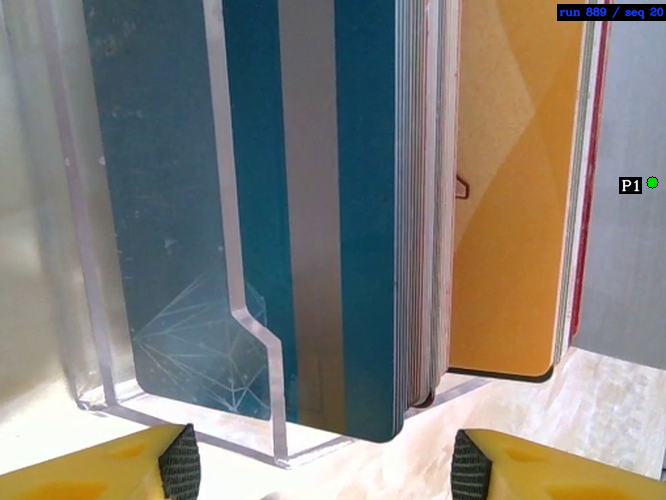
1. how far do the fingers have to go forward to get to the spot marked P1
1.4 inches
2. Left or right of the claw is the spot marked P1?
Right
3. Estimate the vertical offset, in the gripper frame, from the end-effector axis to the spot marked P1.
Up 1.6 inches
